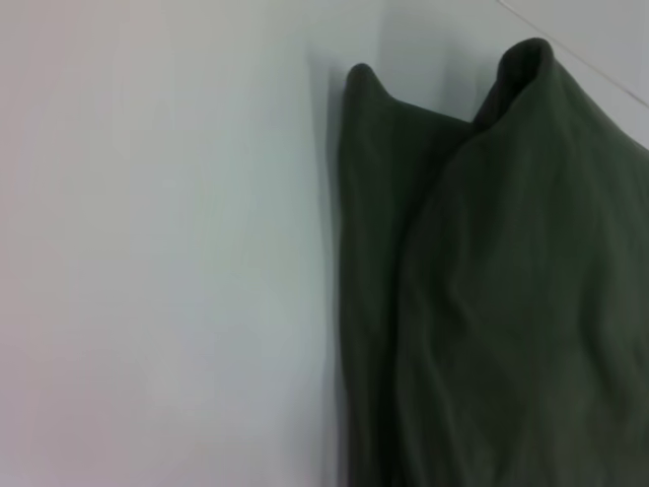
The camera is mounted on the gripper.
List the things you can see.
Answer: Dark green cloth, whitish surface
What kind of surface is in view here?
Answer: It is a plain, smooth, whitish surface.
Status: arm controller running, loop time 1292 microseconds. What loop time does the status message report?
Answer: The reported loop time is 1292 microseconds.
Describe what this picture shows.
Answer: A dark green piece of fabric with folds in it lies on a plain whitish surface, on the right side of the view.
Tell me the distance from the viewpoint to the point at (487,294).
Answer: Somewhere near 9.6 inches.
